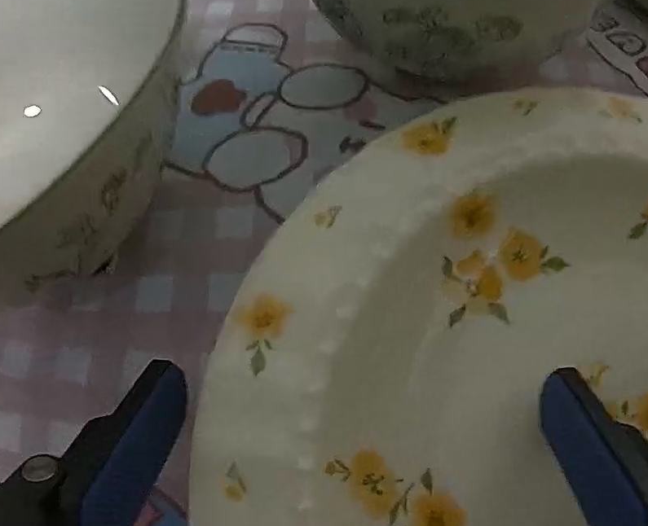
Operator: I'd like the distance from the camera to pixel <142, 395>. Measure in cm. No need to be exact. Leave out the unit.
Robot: 10
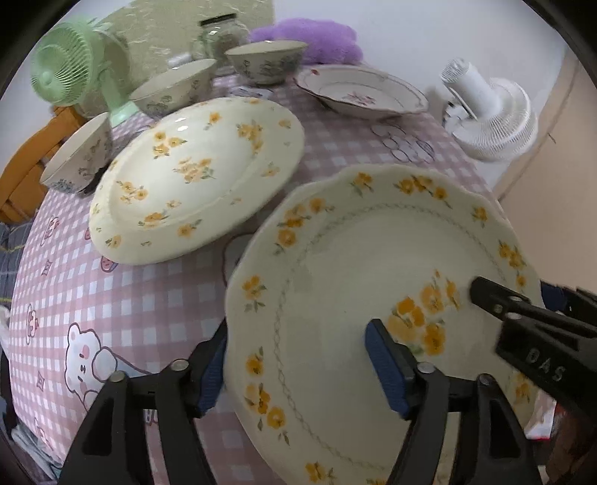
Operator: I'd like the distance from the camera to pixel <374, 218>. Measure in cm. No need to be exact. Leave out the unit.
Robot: 14
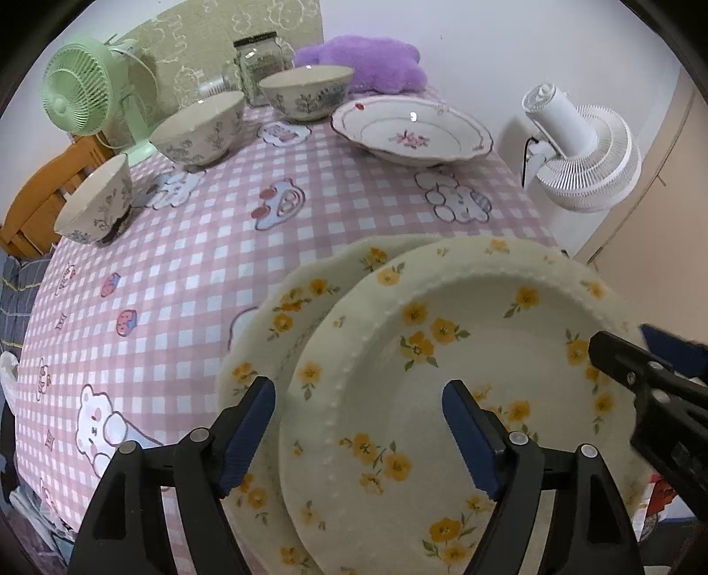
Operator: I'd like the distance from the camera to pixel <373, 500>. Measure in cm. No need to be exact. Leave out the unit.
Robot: 10
